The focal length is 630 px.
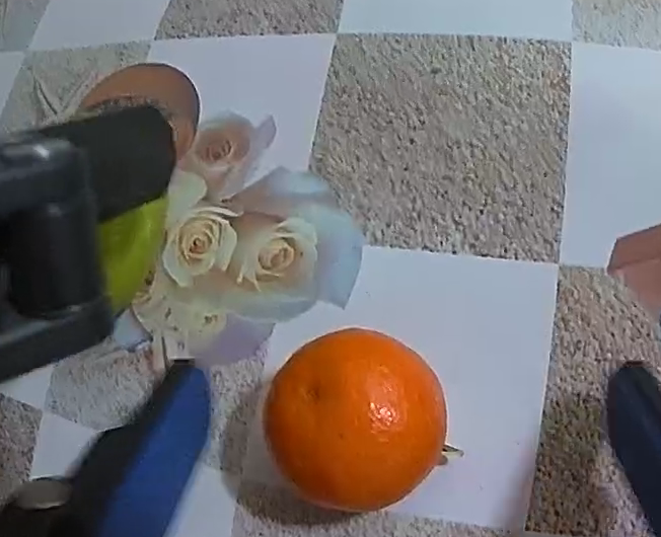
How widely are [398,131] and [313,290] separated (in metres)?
0.047

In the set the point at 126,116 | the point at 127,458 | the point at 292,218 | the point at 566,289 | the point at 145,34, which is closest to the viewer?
the point at 127,458

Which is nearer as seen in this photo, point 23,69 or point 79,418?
point 79,418

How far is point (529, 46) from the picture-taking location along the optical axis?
0.501 feet

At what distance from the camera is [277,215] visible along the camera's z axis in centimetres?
16.2

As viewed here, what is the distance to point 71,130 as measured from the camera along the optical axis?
0.097 meters

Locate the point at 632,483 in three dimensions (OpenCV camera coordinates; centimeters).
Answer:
(5.1, 3.9, 9.5)

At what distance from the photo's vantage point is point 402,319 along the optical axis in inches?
5.68

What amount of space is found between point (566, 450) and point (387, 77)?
0.348 ft

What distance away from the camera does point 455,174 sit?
150 millimetres

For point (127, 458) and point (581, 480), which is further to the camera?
point (581, 480)

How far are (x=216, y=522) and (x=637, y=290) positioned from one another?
0.374 ft

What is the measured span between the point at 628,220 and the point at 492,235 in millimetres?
33

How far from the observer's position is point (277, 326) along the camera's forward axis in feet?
0.503

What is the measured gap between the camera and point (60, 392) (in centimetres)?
16.6

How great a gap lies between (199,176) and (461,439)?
0.329 ft

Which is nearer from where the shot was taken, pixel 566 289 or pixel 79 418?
pixel 566 289

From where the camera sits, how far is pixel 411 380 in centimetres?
11.4

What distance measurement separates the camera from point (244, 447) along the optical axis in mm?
147

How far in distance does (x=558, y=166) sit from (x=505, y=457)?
70 mm

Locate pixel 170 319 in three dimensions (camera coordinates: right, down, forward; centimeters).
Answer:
(-4.3, 1.4, 16.3)

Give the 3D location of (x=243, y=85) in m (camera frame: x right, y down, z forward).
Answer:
(-0.026, -0.053, 0.177)

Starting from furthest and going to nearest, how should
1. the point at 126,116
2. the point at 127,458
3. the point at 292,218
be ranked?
the point at 292,218
the point at 126,116
the point at 127,458
